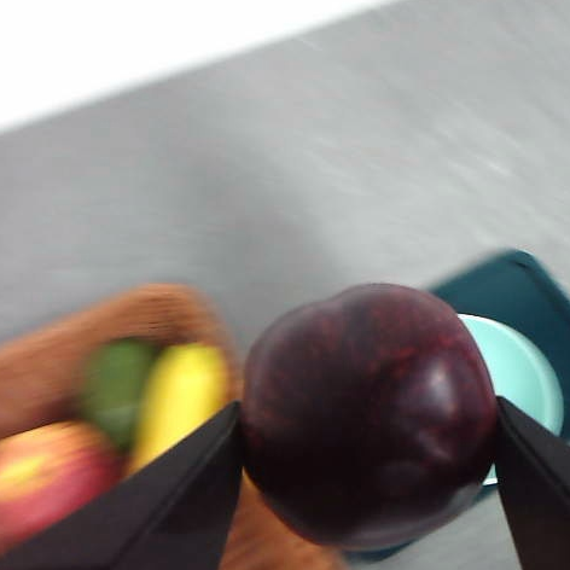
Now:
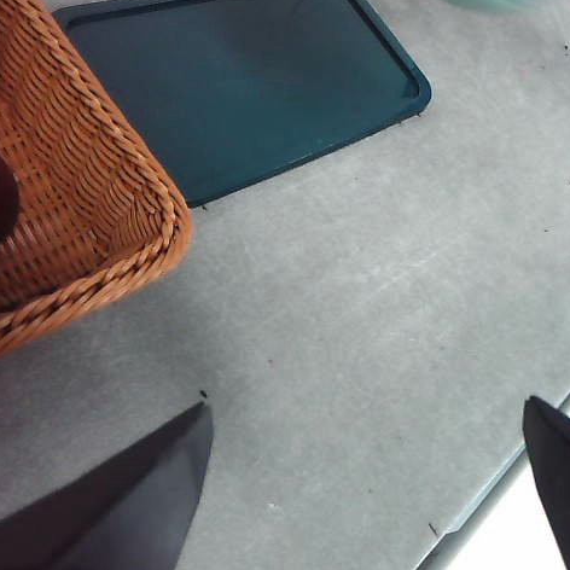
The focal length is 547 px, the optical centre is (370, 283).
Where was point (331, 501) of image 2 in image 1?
out of view
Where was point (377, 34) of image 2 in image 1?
[564, 316]
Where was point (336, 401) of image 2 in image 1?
out of view
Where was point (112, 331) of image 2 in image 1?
out of view
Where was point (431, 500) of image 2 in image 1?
out of view
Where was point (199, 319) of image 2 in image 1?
out of view
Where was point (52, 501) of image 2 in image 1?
on the gripper
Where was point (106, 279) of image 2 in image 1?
out of view
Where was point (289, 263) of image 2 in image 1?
out of view
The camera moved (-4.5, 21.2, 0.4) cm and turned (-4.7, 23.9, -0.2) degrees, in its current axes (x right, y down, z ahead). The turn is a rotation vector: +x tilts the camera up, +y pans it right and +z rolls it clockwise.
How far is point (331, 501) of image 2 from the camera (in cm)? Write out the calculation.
In image 1: out of view, so can't triangulate
Estimated depth ≈ 31.5 cm
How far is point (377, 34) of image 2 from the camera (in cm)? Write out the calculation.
In image 1: (564, 316)
Lens distortion: small
Without the rotation = (564, 316) rotated by (4.7, -23.9, 0.2) degrees = (328, 270)
Shift in y = 270 − 34 = 236 px
Pixels from centre = 270 − 283 = -13 px
Depth = (focal length × move down − pixels from centre × move ahead) / shift = (547 × 21.2 − (-13) × 0.4) / 236 = (11596.4 − (-5.2)) / 236 = 11601.6 / 236 = 49.2 cm
